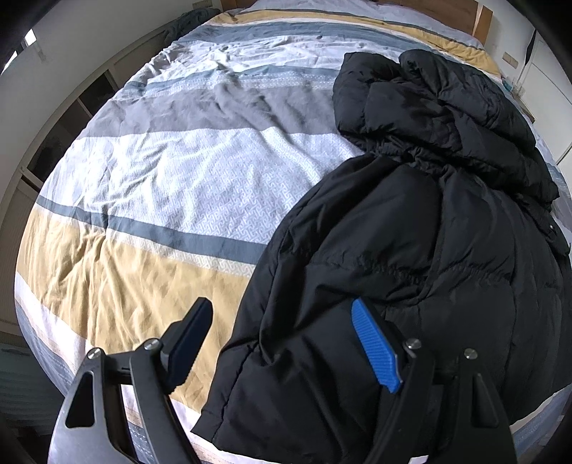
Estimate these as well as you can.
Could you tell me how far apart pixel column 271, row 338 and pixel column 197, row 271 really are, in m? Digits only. 0.115
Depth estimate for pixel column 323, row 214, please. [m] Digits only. 0.189
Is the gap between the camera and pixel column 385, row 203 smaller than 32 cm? yes
